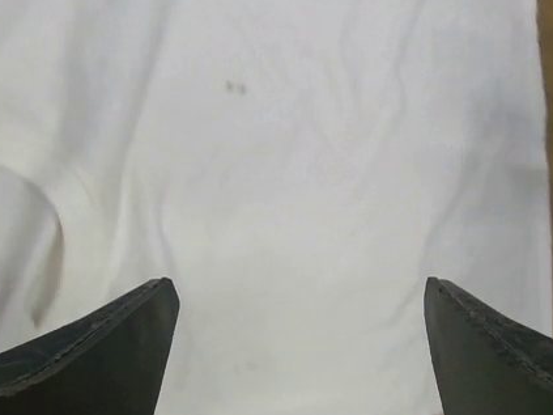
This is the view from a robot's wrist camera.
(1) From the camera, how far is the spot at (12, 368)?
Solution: Looks like 8.6 centimetres.
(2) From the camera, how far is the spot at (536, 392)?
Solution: Looks like 6.9 centimetres.
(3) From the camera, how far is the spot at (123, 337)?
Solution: Looks like 11.1 centimetres.
